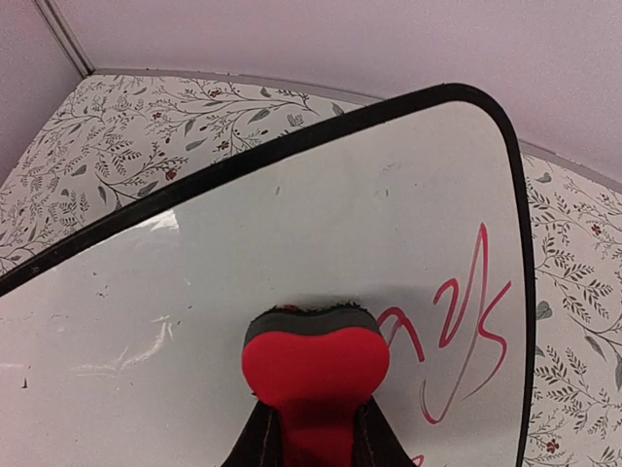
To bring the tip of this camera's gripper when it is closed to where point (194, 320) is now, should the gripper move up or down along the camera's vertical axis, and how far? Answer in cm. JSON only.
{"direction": "up", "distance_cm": 2.7}

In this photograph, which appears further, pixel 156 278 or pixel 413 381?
pixel 413 381

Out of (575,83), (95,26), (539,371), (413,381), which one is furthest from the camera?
(95,26)

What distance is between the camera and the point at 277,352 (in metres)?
0.077

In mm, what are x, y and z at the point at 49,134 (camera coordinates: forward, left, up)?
(458, 486, 179)

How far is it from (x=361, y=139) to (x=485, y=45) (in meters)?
0.322

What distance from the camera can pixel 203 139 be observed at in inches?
15.57

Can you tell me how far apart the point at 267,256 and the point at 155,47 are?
56.2 cm

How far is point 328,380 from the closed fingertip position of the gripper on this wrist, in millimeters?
22

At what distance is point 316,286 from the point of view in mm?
93

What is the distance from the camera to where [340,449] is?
2.64 inches

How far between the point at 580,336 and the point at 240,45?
557 mm

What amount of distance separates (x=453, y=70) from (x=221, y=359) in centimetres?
38.6

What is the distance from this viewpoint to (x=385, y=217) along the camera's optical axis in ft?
0.302

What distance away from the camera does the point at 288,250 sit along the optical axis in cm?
8.9

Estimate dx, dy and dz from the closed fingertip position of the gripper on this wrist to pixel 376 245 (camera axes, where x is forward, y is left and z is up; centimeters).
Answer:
(0.0, -1.7, 4.8)

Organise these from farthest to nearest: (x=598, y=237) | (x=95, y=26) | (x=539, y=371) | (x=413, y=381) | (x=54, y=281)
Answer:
(x=95, y=26)
(x=598, y=237)
(x=539, y=371)
(x=413, y=381)
(x=54, y=281)

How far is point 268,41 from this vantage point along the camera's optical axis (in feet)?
1.309

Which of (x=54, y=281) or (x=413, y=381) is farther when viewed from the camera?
(x=413, y=381)

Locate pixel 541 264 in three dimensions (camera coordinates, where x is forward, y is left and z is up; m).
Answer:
(0.286, -0.237, -0.033)

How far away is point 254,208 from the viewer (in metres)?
0.084

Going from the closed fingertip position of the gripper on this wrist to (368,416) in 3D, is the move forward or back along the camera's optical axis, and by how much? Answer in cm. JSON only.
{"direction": "back", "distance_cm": 2.0}

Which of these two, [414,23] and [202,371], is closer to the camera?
[202,371]

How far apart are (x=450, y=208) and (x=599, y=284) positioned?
0.328m

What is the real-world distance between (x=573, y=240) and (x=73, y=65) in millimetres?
925

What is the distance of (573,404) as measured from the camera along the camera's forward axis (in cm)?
21.9

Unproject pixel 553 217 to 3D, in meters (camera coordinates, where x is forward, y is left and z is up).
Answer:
(0.307, -0.273, 0.016)
